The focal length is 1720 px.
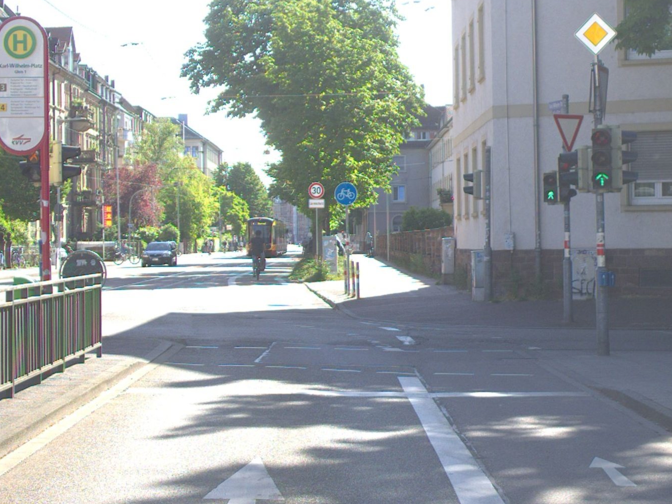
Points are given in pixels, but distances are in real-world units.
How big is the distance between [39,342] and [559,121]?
21886 mm

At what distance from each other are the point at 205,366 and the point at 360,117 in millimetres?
42978

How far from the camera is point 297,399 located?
16.8 meters

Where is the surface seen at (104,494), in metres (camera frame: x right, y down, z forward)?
(-1.41, 1.47, 10.56)

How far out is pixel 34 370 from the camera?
15.6 m

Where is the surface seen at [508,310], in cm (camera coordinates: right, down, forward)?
(347, 116, 3456)

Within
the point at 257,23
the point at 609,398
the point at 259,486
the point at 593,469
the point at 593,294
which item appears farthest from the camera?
the point at 257,23

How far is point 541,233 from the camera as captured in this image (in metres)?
36.2

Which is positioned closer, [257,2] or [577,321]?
[577,321]

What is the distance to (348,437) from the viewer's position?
13586mm

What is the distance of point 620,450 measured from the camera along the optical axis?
502 inches

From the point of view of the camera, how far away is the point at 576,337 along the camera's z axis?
2696cm

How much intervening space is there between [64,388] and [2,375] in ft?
7.89

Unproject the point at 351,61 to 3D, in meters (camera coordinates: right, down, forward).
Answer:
(0.59, -7.22, 65.73)

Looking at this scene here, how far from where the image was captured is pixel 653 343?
2537 cm

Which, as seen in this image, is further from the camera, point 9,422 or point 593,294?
point 593,294

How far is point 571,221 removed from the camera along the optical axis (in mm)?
36036

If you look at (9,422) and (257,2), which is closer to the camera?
(9,422)

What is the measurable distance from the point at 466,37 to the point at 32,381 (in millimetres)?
33824

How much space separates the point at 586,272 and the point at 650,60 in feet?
14.9

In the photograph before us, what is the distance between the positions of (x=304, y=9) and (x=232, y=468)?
61.2 m

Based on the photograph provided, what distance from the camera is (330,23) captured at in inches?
2604

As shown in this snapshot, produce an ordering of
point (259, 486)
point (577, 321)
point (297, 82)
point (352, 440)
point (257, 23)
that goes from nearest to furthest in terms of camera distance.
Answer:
point (259, 486)
point (352, 440)
point (577, 321)
point (297, 82)
point (257, 23)
